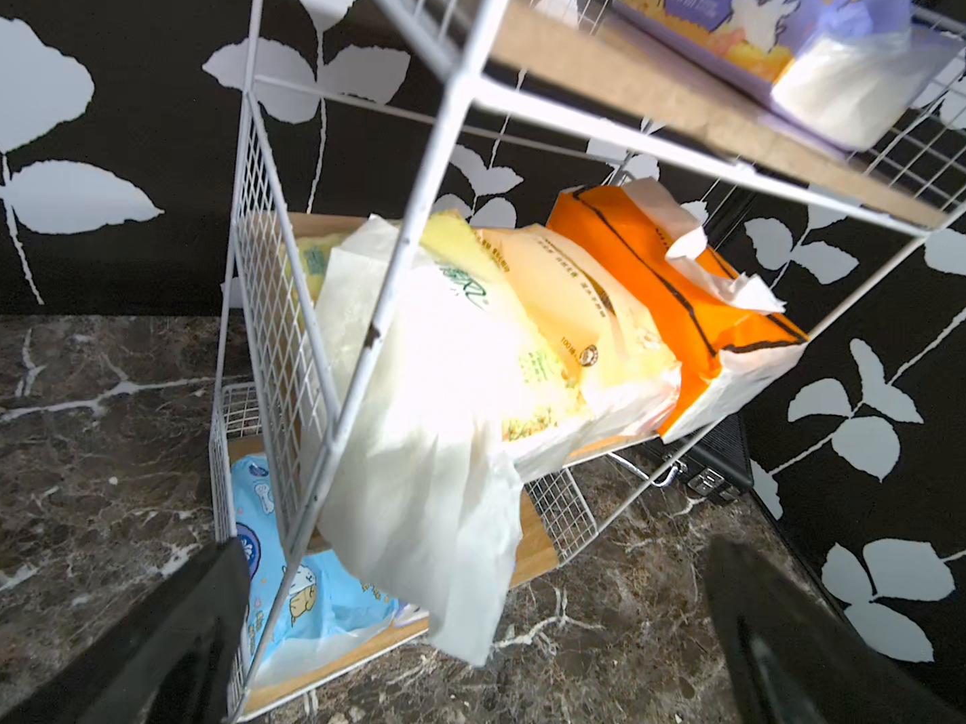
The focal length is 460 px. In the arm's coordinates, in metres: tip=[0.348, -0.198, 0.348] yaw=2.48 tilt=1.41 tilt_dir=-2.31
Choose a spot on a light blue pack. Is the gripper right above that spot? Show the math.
Light blue pack: at (336, 612)
Spot straight below the gripper: (433, 625)
Offset right in the picture ~ 0.005 m (as if seen from straight overhead; perspective puts the point's pixel left of the landing spot)
Offset up in the picture ~ 0.084 m
Picture right, in the arm's axes = (cos(yaw), sin(yaw)) = (cos(2.48), sin(2.48)) = (-0.789, 0.614)
Picture up, in the arm's axes = (-sin(yaw), cos(yaw)) = (-0.614, -0.789)
Move = offset right * picture right + offset up * picture up = 0.005 * (-0.789, 0.614) + 0.084 * (-0.614, -0.789) = (-0.056, -0.063) m
Target = tip + move = (0.348, -0.198) + (-0.056, -0.063) = (0.292, -0.261) m
Length of the move = sqrt((-0.056)**2 + (-0.063)**2) = 0.084 m
Lined up (within 0.02 m)? 0.084 >= 0.02, so no
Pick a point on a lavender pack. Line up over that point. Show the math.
Lavender pack: at (775, 5)
Spot straight below the gripper: (433, 625)
Offset right in the picture ~ 0.086 m
Offset up in the picture ~ 0.185 m
Picture right, in the arm's axes = (cos(yaw), sin(yaw)) = (cos(2.48), sin(2.48)) = (-0.789, 0.614)
Picture up, in the arm's axes = (-sin(yaw), cos(yaw)) = (-0.614, -0.789)
Move = offset right * picture right + offset up * picture up = 0.086 * (-0.789, 0.614) + 0.185 * (-0.614, -0.789) = (-0.181, -0.093) m
Target = tip + move = (0.348, -0.198) + (-0.181, -0.093) = (0.167, -0.291) m
Length of the move = sqrt((-0.181)**2 + (-0.093)**2) = 0.203 m
Lined up already (within 0.02 m)? 0.203 >= 0.02, so no
